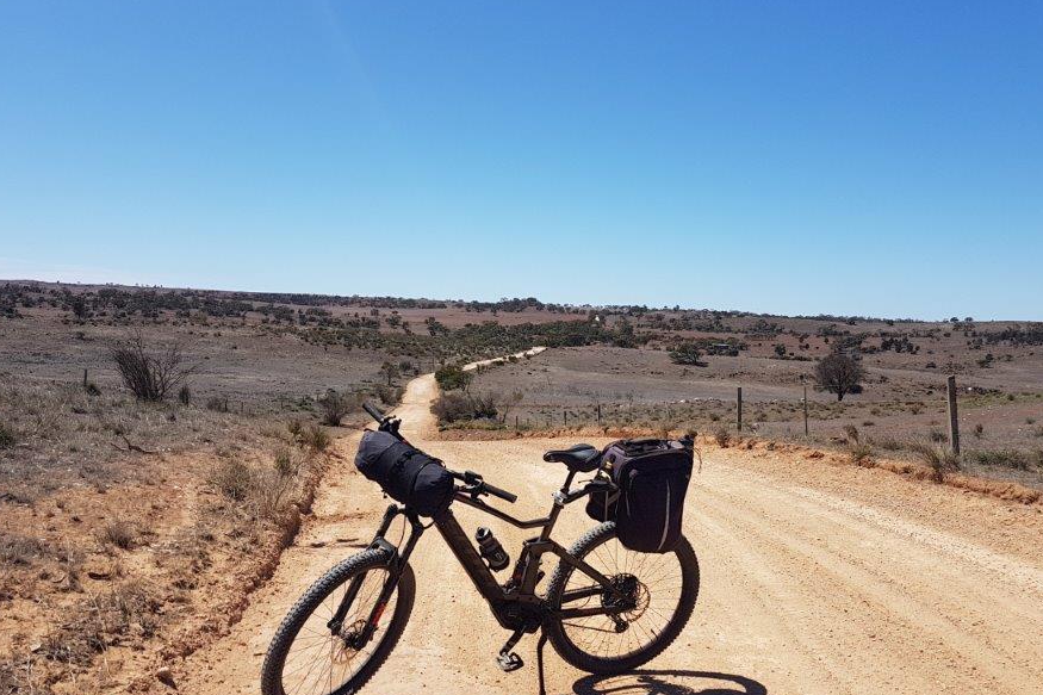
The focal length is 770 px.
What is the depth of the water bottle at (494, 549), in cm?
423.0
